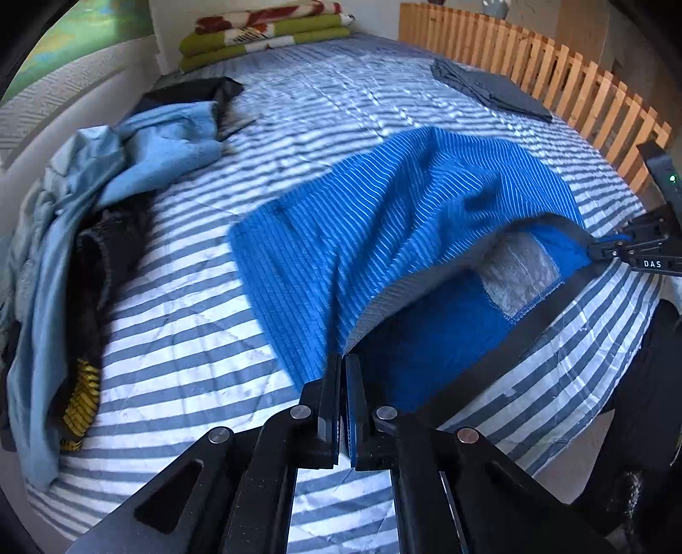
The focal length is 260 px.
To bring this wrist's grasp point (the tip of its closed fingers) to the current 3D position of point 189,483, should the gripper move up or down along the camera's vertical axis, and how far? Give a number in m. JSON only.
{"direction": "down", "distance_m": 0.018}

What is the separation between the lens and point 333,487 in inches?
5.14

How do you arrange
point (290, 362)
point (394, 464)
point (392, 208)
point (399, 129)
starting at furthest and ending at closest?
point (399, 129), point (392, 208), point (290, 362), point (394, 464)

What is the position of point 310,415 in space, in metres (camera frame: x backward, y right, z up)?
(-0.076, -0.010, -0.040)

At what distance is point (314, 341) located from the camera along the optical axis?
168 millimetres

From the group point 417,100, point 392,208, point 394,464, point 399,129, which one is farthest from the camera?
point 417,100

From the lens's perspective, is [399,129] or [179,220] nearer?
[179,220]

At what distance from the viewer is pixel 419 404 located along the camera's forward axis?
15.2 cm

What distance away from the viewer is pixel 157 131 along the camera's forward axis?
26.2 cm

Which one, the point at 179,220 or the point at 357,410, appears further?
the point at 179,220

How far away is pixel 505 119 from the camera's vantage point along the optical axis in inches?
14.24

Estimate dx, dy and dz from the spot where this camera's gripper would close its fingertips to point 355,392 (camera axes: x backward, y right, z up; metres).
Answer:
(0.043, 0.005, -0.002)

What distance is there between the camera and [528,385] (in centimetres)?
15.2

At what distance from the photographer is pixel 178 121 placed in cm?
27.1

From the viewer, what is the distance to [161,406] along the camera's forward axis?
0.494ft

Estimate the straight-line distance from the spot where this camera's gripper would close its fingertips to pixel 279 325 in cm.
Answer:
6.4

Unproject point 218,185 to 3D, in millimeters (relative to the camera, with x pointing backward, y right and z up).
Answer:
(-263, -143, 121)

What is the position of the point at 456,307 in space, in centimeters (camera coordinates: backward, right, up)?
(-18.0, 8.4, -1.3)

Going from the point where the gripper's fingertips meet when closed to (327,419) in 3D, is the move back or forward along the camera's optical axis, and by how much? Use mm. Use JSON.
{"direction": "back", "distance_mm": 55}

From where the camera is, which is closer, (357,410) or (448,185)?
(357,410)

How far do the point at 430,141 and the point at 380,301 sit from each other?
208mm

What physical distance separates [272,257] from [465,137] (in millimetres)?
272

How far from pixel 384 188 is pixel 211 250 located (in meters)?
0.16

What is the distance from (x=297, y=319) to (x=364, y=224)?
9.0 cm

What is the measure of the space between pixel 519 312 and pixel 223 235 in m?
0.27

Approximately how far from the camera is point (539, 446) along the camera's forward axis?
0.12m

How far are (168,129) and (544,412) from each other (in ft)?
1.75
